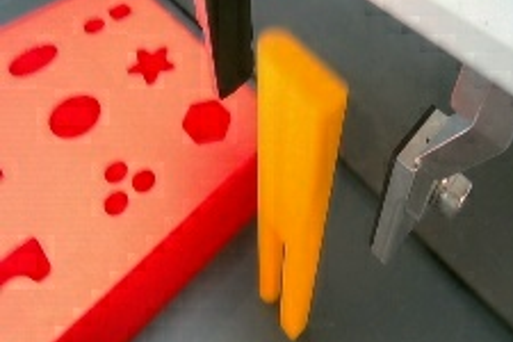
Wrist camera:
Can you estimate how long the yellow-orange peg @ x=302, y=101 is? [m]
0.145 m.
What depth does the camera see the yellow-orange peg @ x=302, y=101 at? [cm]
12.5 cm.
